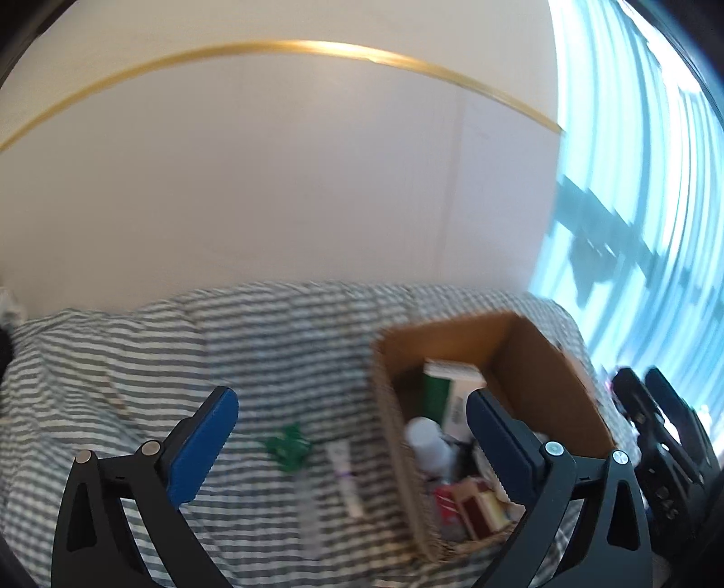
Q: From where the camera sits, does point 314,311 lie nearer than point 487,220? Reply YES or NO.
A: YES
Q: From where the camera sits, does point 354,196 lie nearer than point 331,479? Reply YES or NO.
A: NO
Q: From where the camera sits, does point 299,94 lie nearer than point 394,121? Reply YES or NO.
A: YES
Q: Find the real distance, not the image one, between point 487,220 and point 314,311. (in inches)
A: approx. 15.9 inches
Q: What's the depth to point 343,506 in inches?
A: approx. 11.5 inches
